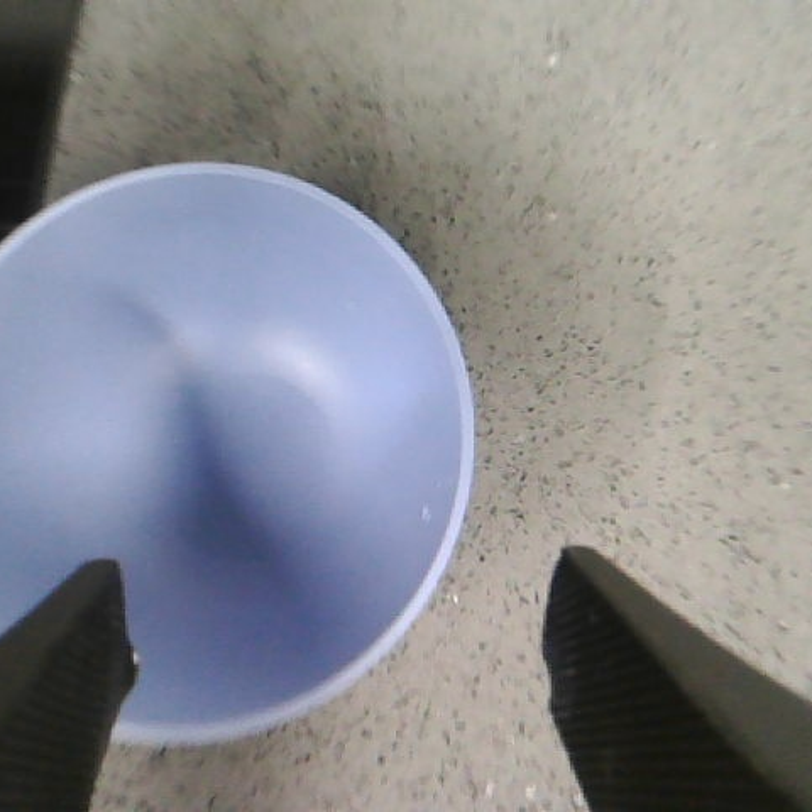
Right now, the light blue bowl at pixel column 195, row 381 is 17 cm from the gripper tips.
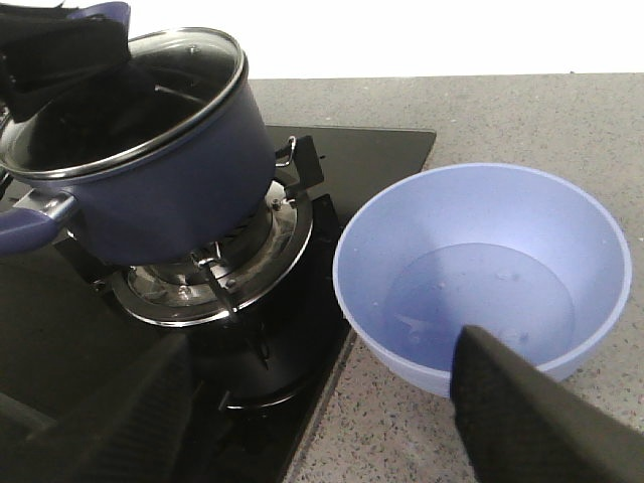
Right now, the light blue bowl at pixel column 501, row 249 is 24 cm from the gripper tips.
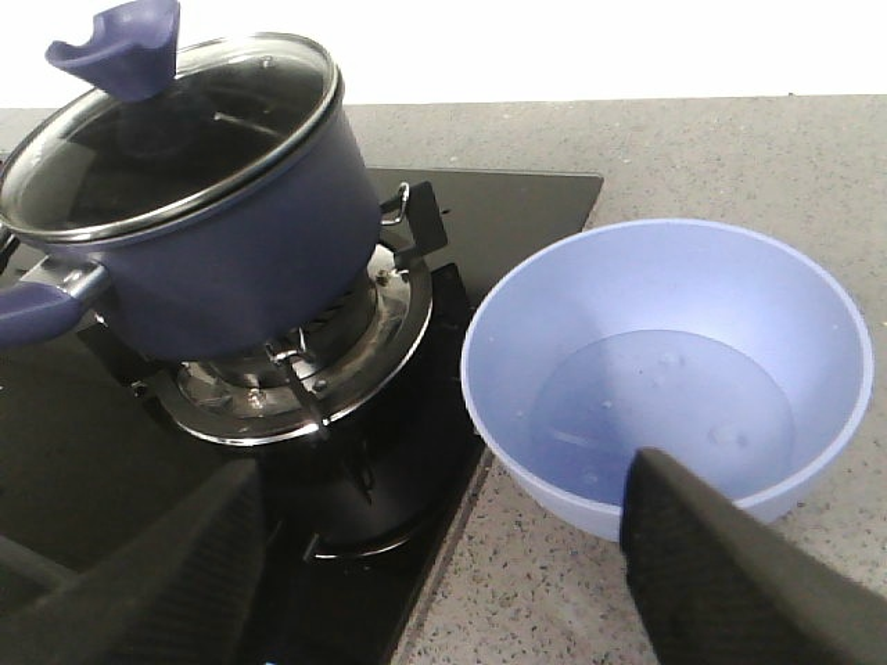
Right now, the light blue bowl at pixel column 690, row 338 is 24 cm from the gripper tips.
